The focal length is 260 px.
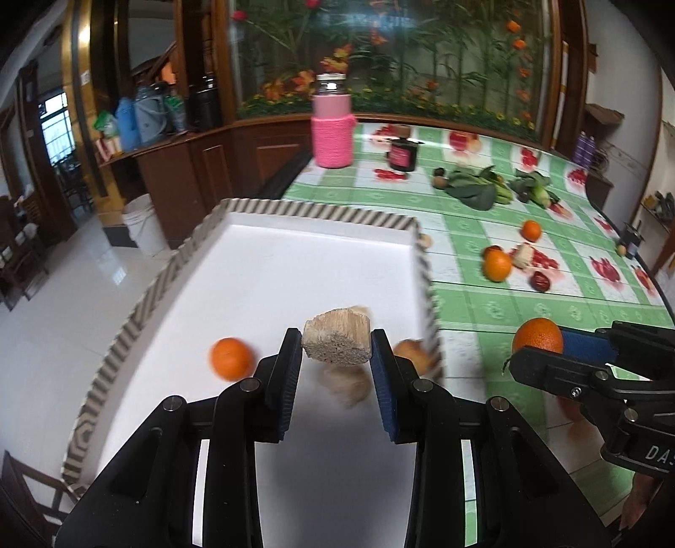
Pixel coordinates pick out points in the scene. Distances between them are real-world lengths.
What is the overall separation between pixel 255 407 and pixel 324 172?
0.454m

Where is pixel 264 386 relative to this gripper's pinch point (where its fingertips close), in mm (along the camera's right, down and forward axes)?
(-23, 2, -52)

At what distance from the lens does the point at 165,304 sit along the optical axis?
19.3cm

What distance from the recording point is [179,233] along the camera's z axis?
4.717ft

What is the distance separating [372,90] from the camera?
1.067 meters

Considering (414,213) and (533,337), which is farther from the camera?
(414,213)

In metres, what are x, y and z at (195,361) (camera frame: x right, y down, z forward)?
(-0.106, 0.065, 0.171)

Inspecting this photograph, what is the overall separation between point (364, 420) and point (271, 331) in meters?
0.099

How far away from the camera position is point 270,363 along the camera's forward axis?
0.303 ft

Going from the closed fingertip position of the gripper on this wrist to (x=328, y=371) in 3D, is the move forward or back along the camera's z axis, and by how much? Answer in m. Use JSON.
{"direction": "forward", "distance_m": 0.024}

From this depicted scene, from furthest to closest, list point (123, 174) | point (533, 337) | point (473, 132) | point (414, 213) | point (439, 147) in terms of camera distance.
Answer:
point (123, 174), point (473, 132), point (439, 147), point (414, 213), point (533, 337)

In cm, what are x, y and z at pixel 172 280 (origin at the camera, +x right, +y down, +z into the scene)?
(-14.5, 0.4, 20.0)

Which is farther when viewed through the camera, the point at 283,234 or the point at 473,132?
the point at 473,132

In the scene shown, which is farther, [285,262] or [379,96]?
[379,96]

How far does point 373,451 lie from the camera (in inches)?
5.22

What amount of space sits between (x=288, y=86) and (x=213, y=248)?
1208 millimetres

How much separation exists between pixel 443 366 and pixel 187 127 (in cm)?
157.6

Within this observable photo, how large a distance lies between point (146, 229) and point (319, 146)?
5.102 ft

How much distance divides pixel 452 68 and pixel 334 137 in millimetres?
1129

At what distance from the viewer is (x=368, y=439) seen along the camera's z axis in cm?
13.8

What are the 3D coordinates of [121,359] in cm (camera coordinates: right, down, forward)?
(-15.6, 6.1, 13.5)

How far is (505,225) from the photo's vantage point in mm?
330

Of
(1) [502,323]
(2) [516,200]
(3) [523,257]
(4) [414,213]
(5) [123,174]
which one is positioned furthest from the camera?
(5) [123,174]

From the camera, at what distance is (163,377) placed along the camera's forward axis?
156mm

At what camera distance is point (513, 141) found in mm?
988

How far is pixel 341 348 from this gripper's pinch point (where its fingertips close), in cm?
2.1

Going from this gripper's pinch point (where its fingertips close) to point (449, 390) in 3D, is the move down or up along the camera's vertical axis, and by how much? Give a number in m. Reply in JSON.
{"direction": "down", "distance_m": 0.049}
